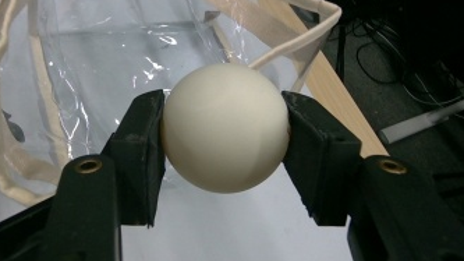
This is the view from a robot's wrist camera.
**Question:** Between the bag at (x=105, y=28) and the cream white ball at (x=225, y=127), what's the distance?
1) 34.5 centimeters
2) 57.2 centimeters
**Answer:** 1)

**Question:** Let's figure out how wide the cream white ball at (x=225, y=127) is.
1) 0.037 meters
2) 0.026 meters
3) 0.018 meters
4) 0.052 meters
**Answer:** 1)

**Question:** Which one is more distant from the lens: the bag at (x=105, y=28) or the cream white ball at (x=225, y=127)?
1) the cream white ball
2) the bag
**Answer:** 2)

